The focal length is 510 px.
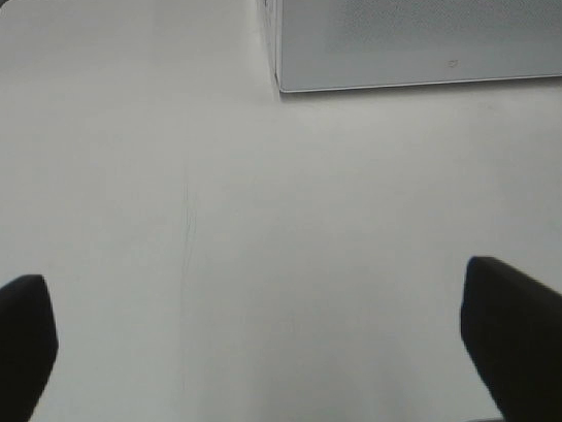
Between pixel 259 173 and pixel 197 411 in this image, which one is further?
pixel 259 173

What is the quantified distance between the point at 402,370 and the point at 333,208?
0.482 ft

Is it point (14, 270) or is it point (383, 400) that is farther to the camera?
point (14, 270)

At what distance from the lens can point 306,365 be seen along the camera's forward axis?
1.215ft

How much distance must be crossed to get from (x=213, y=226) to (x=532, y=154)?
310 mm

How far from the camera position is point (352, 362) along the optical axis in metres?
0.37

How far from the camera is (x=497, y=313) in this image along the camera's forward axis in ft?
0.36

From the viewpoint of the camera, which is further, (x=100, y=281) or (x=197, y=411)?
(x=100, y=281)

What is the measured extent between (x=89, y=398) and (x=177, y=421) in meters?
0.06

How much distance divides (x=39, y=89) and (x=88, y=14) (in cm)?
15.3

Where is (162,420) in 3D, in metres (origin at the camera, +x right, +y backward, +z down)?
(-0.079, -0.347, 0.138)

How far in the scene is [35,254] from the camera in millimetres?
424

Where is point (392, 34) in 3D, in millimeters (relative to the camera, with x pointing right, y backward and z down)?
(108, -488, -170)

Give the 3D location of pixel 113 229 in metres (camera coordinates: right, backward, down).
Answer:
(-0.145, -0.439, 0.016)

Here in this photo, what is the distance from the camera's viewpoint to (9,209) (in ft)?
1.48

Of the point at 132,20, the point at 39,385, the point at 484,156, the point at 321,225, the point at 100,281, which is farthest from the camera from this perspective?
the point at 132,20

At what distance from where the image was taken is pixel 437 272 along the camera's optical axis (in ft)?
1.37

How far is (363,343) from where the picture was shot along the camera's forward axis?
38.1 cm

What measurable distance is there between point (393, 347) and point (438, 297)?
57 millimetres

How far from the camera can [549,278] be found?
416 mm

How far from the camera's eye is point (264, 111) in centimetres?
53.4

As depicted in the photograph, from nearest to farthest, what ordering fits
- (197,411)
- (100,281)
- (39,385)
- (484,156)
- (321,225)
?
(39,385)
(197,411)
(100,281)
(321,225)
(484,156)

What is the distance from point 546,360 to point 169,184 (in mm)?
409
